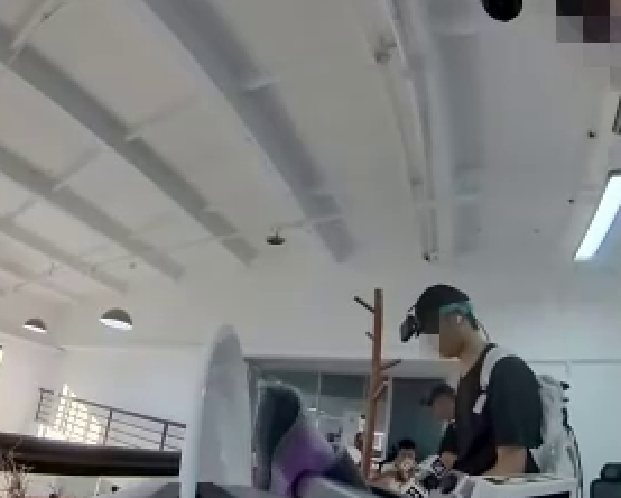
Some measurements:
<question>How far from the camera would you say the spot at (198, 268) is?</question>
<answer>Maybe 5.82 m.</answer>
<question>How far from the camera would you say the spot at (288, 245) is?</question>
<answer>Maybe 5.28 m.</answer>
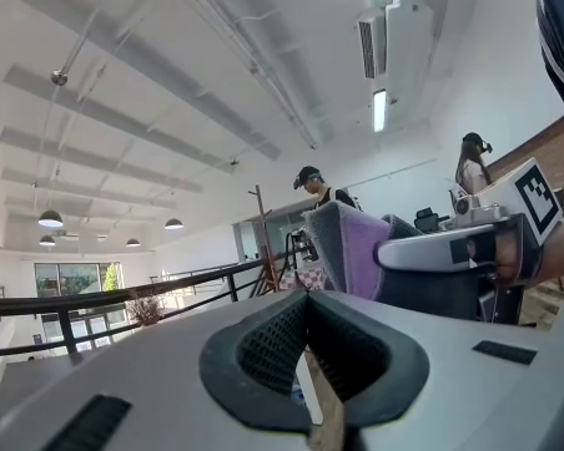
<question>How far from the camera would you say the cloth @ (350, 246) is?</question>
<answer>Maybe 0.17 m.</answer>
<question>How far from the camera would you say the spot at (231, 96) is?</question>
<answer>Maybe 2.77 m.</answer>
